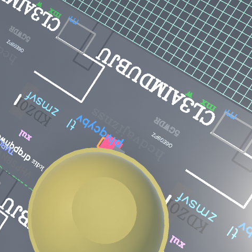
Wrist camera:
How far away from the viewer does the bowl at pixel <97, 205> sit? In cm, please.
That's 25.7 centimeters.
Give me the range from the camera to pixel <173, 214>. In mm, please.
Somewhere near 255 millimeters.
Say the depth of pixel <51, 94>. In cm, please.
It's 27.1 centimeters away.
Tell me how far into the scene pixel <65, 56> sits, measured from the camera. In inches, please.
Around 10.7 inches.
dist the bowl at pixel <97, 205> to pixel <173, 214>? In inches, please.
2.4 inches
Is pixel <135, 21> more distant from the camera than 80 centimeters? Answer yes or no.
yes
